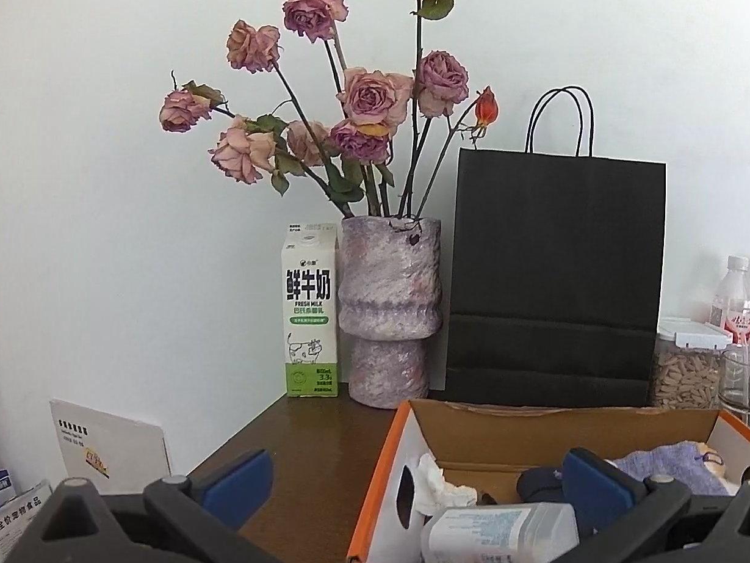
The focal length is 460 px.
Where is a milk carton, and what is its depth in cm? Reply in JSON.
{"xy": [312, 245], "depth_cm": 57.6}
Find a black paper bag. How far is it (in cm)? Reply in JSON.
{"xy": [556, 240], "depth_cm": 50.7}
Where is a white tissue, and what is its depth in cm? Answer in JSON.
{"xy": [434, 494], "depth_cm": 35.2}
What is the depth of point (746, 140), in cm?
51.4
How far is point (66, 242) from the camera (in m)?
0.764
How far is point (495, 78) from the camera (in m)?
0.569
